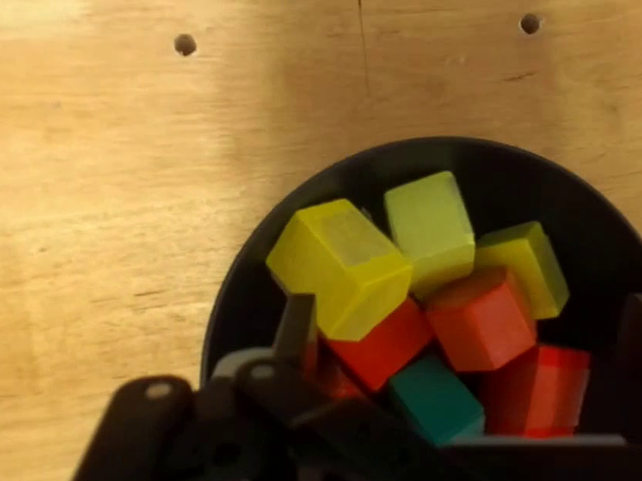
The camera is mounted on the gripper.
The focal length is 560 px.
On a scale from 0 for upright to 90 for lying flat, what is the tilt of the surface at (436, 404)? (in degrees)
55
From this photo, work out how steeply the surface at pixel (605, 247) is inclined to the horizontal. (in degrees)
64
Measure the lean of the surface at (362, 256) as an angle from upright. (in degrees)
45
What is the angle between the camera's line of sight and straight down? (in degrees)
3
